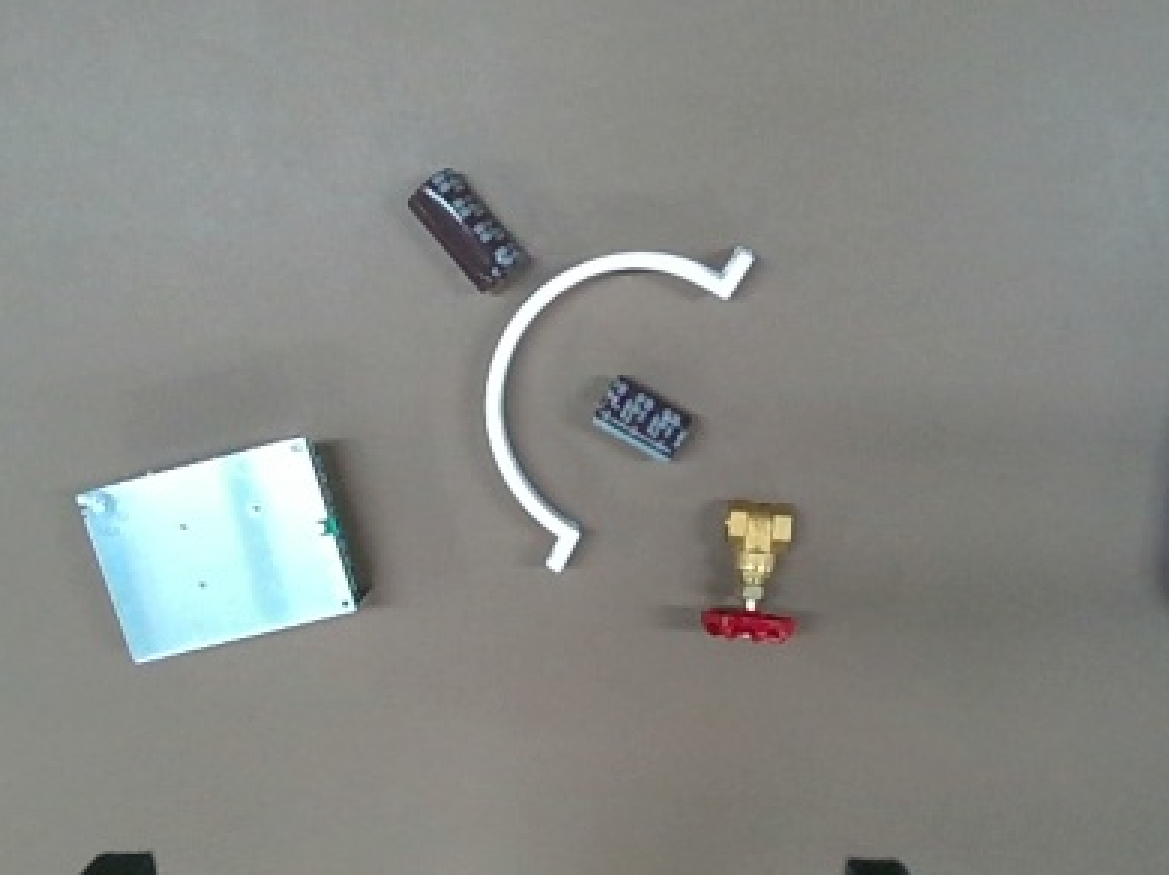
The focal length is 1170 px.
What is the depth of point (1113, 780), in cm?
67.0
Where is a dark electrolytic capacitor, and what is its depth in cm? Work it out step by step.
Position in the image: (454, 214)
Edge pixels: (426, 180), (508, 280)
Size in pixels = √((508 - 426)² + (280 - 180)²) = 129 px
Actual size ≈ 6.5 cm
Distance = focal length × actual size / size in pixels = 1170 × 6.5 / 129 = 59.0 cm
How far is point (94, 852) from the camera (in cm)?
69.9
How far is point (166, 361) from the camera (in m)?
0.641
